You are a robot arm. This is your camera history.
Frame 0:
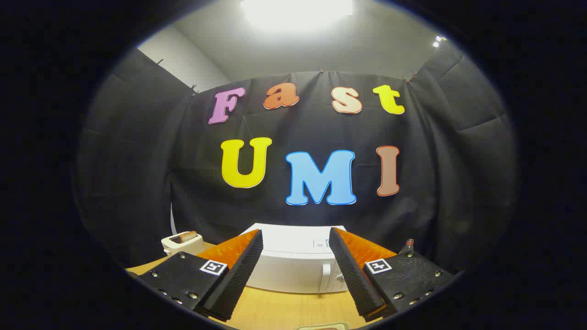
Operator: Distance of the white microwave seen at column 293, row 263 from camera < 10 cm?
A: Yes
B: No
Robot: B: No
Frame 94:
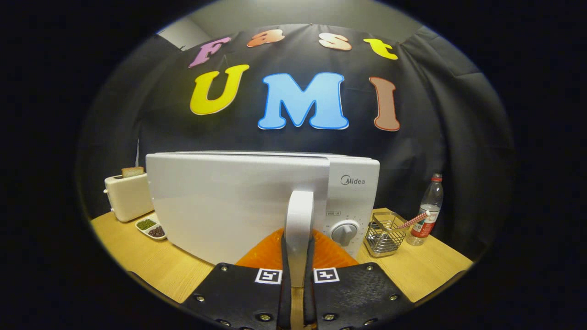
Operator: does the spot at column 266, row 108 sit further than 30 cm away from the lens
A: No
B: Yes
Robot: B: Yes
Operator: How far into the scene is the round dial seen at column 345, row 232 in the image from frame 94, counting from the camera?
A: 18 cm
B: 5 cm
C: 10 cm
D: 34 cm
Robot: A: 18 cm
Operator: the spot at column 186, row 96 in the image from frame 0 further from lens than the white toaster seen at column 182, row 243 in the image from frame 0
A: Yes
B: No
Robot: A: Yes
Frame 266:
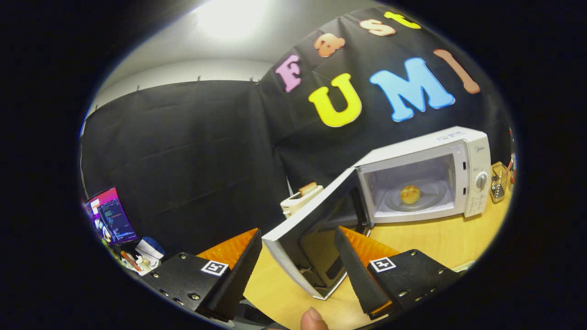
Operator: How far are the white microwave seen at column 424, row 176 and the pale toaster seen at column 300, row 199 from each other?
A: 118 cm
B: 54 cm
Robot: B: 54 cm
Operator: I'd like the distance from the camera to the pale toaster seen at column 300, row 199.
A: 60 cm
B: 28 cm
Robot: A: 60 cm
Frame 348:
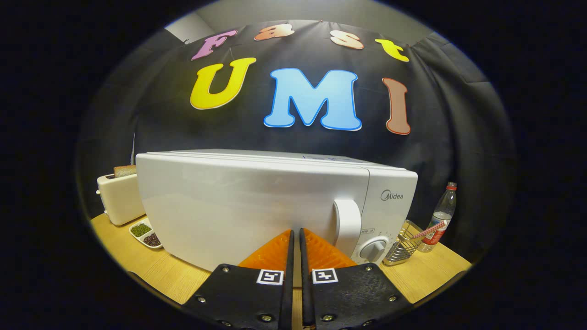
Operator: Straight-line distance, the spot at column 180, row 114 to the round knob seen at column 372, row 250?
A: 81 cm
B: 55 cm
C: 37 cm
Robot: A: 81 cm
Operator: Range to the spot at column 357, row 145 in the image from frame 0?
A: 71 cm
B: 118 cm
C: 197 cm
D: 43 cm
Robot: A: 71 cm
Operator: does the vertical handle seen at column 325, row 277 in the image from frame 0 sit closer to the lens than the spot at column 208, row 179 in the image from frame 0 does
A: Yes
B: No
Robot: A: Yes
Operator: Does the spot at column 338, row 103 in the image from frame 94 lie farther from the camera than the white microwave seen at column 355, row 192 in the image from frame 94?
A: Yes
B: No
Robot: A: Yes
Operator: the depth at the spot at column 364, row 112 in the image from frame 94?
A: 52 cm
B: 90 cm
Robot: A: 52 cm
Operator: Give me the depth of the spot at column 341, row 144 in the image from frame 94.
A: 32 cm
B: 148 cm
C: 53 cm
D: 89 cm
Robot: C: 53 cm
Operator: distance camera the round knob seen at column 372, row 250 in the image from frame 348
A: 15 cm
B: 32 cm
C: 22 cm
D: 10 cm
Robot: A: 15 cm
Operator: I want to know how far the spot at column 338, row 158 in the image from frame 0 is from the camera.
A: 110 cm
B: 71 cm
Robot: B: 71 cm
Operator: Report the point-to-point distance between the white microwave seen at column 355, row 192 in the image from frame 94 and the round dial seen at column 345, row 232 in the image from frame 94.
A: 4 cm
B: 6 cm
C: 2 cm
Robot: B: 6 cm
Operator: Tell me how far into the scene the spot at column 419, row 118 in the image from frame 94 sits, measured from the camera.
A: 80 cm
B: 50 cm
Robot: B: 50 cm
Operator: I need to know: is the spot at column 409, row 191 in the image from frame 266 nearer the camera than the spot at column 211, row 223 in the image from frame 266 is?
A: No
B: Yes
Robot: B: Yes
